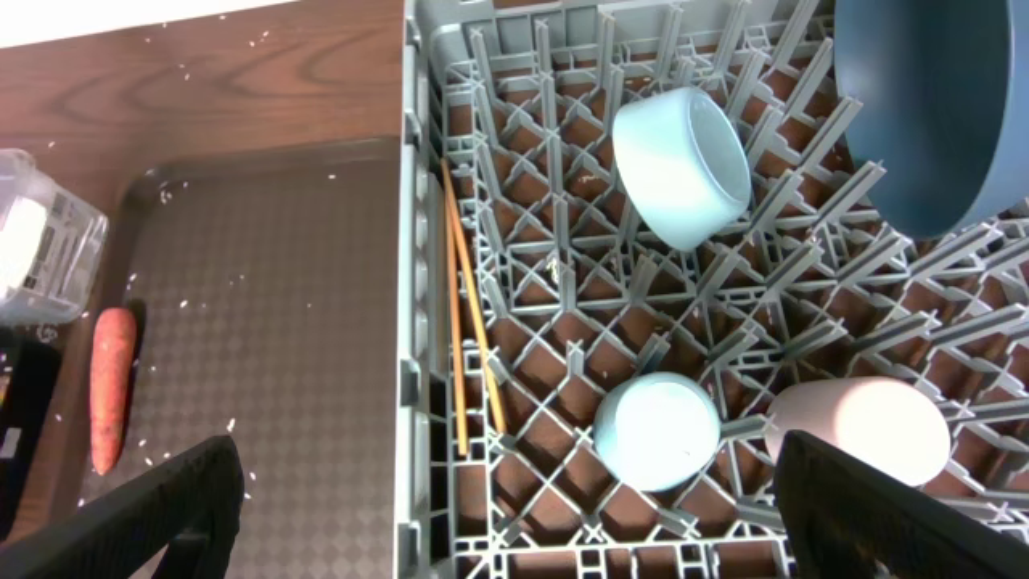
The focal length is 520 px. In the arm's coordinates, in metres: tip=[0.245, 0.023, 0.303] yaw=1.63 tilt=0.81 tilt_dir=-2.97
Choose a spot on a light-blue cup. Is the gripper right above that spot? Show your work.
Light-blue cup: pixel (655, 425)
Spot straight below the gripper: (560, 488)
Offset right in the picture ~ 0.056 m
Offset up in the picture ~ 0.033 m
Picture right, in the arm's axes = (cos(yaw), sin(yaw)) = (cos(1.63), sin(1.63)) = (-0.059, 0.998)
Picture up, in the arm's axes = (-sin(yaw), cos(yaw)) = (-0.998, -0.059)
Move = offset right * picture right + offset up * picture up = 0.056 * (-0.059, 0.998) + 0.033 * (-0.998, -0.059) = (-0.036, 0.054) m
Goal = tip + move = (0.245, 0.023) + (-0.036, 0.054) = (0.209, 0.077) m
Length of the move = sqrt((-0.036)**2 + 0.054**2) = 0.065 m
Lined up (within 0.02 m)? 0.065 >= 0.02, so no
